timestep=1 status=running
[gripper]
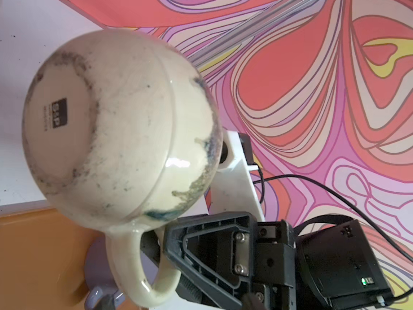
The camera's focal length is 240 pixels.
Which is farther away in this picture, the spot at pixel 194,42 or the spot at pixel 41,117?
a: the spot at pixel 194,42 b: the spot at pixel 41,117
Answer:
a
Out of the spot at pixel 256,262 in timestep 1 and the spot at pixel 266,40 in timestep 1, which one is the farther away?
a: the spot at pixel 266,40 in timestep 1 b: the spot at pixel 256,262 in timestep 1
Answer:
a
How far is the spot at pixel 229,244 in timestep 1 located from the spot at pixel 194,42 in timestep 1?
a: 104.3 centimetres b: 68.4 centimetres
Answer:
b
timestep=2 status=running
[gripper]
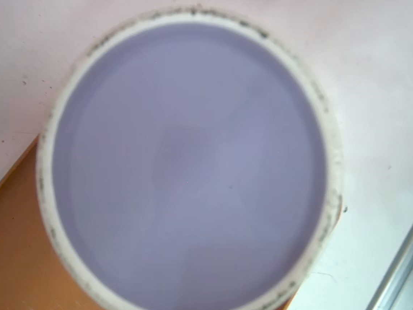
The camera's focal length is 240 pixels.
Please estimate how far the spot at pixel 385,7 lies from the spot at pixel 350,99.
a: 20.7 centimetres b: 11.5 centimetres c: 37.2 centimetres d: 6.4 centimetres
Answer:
b
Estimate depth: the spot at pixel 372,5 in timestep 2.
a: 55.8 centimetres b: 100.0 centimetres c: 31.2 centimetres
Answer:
c
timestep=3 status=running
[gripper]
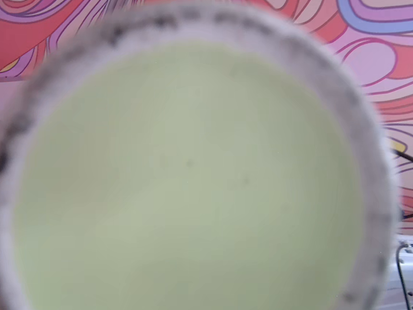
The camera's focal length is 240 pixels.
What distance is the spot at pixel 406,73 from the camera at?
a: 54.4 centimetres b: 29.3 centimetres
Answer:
a
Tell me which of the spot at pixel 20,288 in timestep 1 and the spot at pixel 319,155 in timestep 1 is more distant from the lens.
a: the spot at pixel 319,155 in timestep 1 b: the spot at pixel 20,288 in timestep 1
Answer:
a
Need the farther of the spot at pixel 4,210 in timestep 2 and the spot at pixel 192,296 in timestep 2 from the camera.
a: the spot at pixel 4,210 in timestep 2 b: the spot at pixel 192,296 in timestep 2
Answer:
a
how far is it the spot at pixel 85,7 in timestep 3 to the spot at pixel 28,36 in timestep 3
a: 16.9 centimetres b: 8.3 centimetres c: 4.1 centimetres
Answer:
a
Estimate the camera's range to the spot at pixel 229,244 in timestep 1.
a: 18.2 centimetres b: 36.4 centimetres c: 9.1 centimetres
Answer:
a
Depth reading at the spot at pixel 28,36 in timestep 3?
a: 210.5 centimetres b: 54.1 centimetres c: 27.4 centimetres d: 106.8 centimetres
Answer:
b
